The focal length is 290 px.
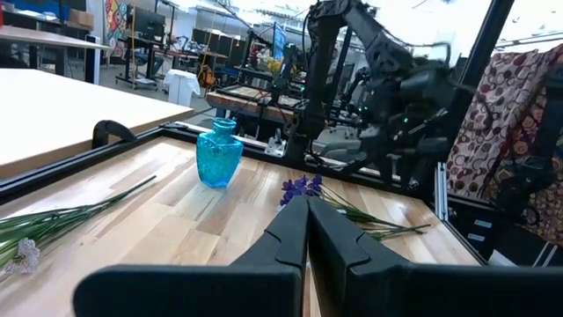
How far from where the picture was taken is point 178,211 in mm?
447

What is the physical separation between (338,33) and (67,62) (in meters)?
3.672

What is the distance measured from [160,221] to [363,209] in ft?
1.348

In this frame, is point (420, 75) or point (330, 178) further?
point (330, 178)

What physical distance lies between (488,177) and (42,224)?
10.375ft

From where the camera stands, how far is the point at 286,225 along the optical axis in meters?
0.077

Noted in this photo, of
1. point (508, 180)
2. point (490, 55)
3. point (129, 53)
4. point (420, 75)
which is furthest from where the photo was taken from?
point (129, 53)

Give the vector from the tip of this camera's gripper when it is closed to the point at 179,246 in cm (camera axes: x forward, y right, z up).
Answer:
(26.2, -14.7, -9.2)

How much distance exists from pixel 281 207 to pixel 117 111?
0.676m

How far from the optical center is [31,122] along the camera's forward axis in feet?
2.116

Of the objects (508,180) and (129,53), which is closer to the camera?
(508,180)

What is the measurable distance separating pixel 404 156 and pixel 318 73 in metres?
0.304

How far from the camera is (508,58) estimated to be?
2882mm

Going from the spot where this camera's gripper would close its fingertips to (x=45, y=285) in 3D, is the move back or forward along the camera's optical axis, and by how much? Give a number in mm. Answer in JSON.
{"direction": "forward", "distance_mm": 163}

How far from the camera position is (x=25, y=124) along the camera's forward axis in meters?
0.626

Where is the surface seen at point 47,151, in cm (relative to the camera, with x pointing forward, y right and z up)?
(53.6, -44.9, 1.7)

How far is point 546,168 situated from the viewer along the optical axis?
0.689m

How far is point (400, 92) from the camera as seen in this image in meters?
0.509

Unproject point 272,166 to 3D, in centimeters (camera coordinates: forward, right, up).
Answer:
(74.3, -2.9, -1.5)

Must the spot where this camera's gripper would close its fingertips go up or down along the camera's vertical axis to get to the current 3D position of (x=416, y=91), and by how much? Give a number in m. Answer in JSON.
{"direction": "up", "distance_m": 0.138}

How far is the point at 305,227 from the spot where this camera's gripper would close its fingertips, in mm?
32

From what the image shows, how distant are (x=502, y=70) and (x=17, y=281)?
149.83 inches

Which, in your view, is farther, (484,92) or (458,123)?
(484,92)

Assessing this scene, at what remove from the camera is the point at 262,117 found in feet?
5.605

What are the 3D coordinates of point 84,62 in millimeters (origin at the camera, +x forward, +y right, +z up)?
(3643, -2566, 1277)

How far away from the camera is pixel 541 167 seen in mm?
694

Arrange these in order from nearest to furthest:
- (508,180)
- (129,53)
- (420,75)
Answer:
(420,75), (508,180), (129,53)
